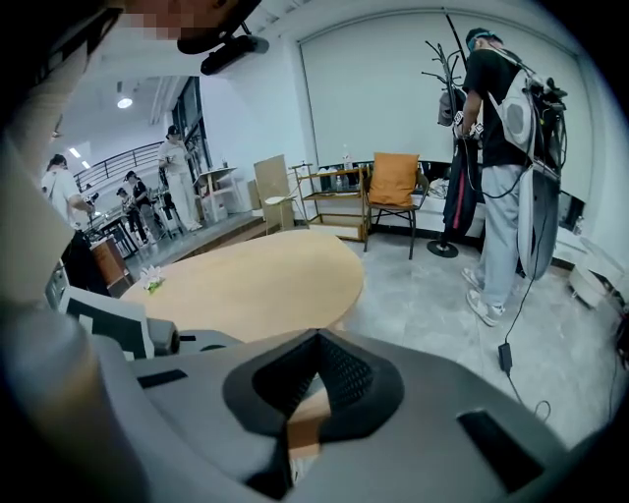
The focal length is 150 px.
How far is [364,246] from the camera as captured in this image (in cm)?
135.6

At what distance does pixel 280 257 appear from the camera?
0.436m

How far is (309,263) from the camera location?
1.281 feet

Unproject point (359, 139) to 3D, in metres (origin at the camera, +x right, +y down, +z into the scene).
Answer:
(0.434, -1.231, 1.344)

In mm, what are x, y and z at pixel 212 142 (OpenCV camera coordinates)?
(-2102, -2211, 2172)

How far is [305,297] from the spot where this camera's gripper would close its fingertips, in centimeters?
18.9

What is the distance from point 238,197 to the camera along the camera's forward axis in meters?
2.188

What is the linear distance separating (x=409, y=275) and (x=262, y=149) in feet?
7.543

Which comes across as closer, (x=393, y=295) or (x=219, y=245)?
(x=393, y=295)

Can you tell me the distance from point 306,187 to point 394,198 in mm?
1062

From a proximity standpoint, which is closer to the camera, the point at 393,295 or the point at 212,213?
the point at 393,295

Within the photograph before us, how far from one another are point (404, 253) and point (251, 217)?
2191 mm

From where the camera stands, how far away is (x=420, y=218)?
51.43 inches

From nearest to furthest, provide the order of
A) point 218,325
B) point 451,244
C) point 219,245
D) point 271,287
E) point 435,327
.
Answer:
point 218,325 < point 271,287 < point 435,327 < point 451,244 < point 219,245

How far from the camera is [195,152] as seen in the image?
9.990ft

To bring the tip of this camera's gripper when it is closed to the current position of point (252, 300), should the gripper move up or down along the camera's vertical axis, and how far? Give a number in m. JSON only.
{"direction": "down", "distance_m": 0.045}

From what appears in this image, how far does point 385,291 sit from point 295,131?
1887mm

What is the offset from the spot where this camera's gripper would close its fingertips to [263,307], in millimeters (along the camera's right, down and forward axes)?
(-102, 53, 169)

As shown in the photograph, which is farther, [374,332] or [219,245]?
[219,245]

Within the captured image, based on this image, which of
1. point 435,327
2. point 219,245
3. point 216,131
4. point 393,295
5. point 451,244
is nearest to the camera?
point 435,327

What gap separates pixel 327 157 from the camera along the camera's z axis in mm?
1620

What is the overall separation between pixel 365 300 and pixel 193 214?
9.591 ft

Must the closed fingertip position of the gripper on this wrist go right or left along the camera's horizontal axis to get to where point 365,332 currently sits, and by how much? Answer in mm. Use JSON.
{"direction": "right", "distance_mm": 226}

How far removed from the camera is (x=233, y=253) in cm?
50.4

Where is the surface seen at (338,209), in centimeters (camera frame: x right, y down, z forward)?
(23.6, -53.2, 172.9)

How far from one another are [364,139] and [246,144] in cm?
173.8

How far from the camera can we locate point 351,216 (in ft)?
5.383
